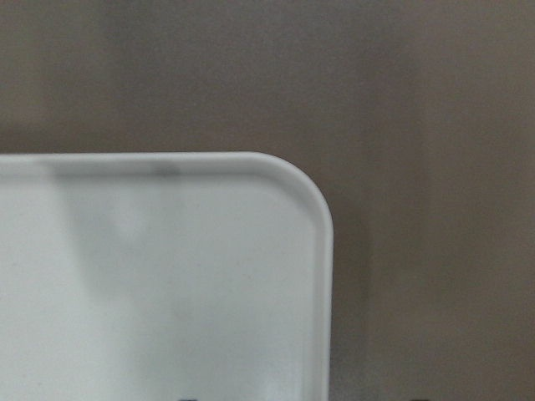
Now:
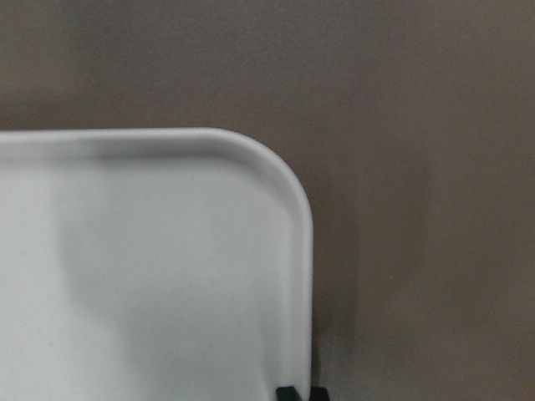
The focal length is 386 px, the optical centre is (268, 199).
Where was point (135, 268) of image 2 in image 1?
[204, 261]
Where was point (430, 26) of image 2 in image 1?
[449, 72]
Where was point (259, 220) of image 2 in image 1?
[306, 224]
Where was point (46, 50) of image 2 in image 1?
[146, 86]
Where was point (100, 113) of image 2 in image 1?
[185, 136]
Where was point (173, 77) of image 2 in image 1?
[243, 108]
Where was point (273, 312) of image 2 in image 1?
[315, 302]
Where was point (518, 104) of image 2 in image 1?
[520, 135]
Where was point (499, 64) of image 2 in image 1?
[504, 103]
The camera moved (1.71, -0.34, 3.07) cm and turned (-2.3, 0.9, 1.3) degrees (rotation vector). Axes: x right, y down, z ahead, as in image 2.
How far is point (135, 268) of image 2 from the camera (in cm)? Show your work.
Match in image 1: (204, 261)
Lens distortion: small
Without the rotation = (204, 261) rotated by (2.3, -0.9, -1.3) degrees = (199, 247)
Parallax in x = 199 - 135 = 64 px
Pixels from centre = 199 - 268 = -69 px
Depth = (focal length × move right - pixels from centre × move ahead) / parallax = (386 × 1.71 - (-69) × 3.07) / 64 = (660.06 - (-211.83)) / 64 = 871.89 / 64 = 13.6 cm
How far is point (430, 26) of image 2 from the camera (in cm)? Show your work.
Match in image 1: (449, 72)
Lens distortion: small
Without the rotation = (449, 72) rotated by (2.3, -0.9, -1.3) degrees = (441, 52)
Parallax in y = 52 - 26 = 26 px
Pixels from centre = 52 - 199 = -147 px
Depth = (focal length × move down - pixels from centre × move ahead) / parallax = (386 × (-0.34) - (-147) × 3.07) / 26 = (-131.24 - (-451.29)) / 26 = 320.05 / 26 = 12.3 cm
